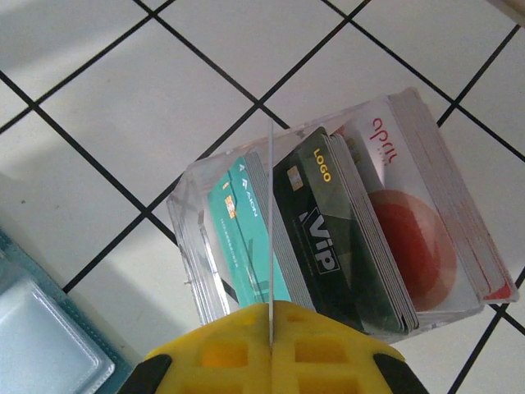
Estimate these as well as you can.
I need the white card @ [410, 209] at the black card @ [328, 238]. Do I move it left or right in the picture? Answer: left
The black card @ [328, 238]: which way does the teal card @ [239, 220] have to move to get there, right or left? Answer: right
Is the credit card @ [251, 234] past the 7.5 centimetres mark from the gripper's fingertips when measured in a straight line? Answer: no
